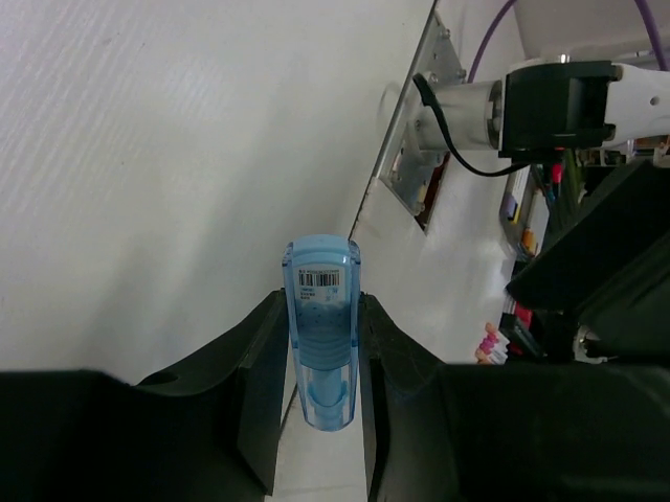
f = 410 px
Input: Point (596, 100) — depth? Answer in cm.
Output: 31.6 centimeters
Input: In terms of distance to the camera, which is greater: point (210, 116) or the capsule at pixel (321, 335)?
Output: point (210, 116)
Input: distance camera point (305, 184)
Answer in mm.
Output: 318 millimeters
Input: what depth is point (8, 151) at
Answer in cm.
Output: 17.3 centimeters
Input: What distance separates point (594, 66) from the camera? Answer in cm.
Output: 31.2 centimeters
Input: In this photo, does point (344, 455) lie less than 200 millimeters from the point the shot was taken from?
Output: nope
